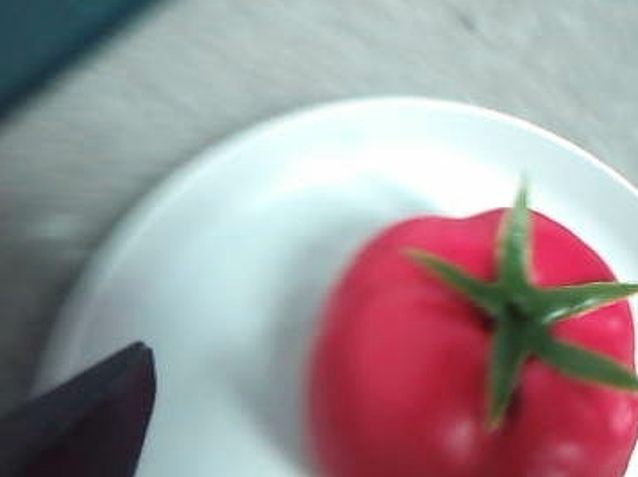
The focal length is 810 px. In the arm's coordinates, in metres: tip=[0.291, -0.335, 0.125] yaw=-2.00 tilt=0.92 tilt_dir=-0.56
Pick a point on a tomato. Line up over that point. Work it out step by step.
Tomato: at (476, 388)
Spot straight below the gripper: (409, 432)
Offset right in the image: about 0.013 m
Offset up in the image: about 0.008 m
Image right, in the arm's axes = (cos(yaw), sin(yaw)) = (cos(-2.00), sin(-2.00)) = (-0.416, -0.909)
Image up, in the arm's axes = (-sin(yaw), cos(yaw)) = (0.909, -0.416)
Move = offset right * image right + offset up * image up = 0.013 * (-0.416, -0.909) + 0.008 * (0.909, -0.416) = (0.002, -0.015) m
Goal = tip + move = (0.291, -0.335) + (0.002, -0.015) = (0.293, -0.350) m
Distance to move = sqrt(0.002^2 + (-0.015)^2) = 0.015 m
Lined up before moving (within 0.02 m)? 0.015 < 0.02, so yes
